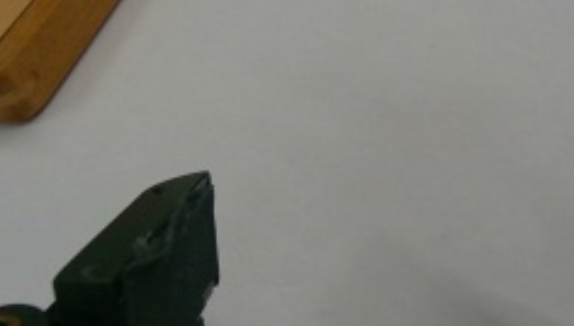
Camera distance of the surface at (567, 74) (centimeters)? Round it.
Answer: 16 cm.
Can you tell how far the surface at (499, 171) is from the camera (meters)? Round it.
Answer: 0.15 m.
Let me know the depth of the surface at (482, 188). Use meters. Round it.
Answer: 0.14 m.
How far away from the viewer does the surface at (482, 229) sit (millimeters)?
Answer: 136 mm.
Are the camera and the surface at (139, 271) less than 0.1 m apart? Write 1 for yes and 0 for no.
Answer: 1
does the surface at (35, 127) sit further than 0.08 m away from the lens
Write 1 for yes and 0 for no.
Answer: 1
